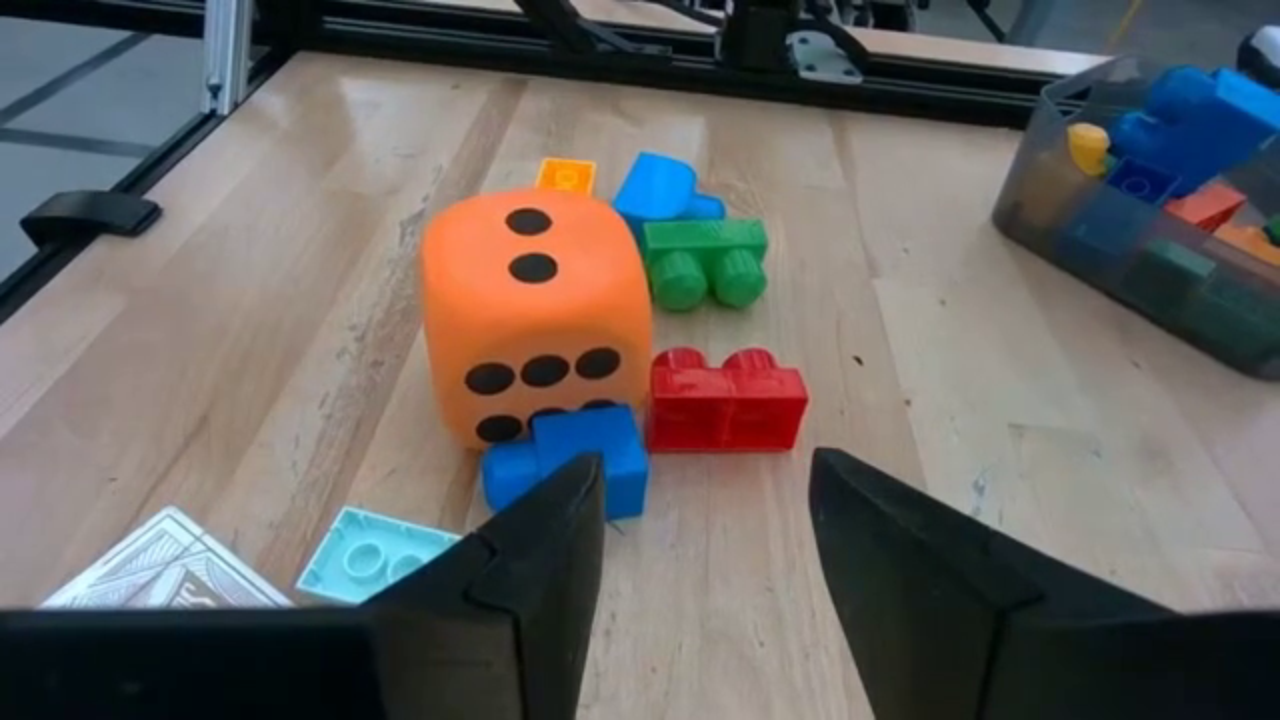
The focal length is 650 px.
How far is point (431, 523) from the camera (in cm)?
24.5
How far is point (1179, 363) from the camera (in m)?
0.339
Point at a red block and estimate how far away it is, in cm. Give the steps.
Pixel: (727, 409)
Edges: (651, 400), (807, 400)
Size in pixels = 807 − 651 = 156 px
Real size ≈ 6.3 cm
Depth = focal length × real size ÷ size in pixels = 650 × 6.3 ÷ 156 = 26.2 cm
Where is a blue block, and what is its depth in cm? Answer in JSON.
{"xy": [375, 547], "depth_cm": 22.3}
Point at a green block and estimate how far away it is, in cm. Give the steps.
Pixel: (705, 253)
Edges: (704, 221), (706, 293)
Size in pixels = √((706 − 704)² + (293 − 221)²) = 72 px
Real size ≈ 3.7 cm
Depth = focal length × real size ÷ size in pixels = 650 × 3.7 ÷ 72 = 33.4 cm
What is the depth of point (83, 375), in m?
0.278
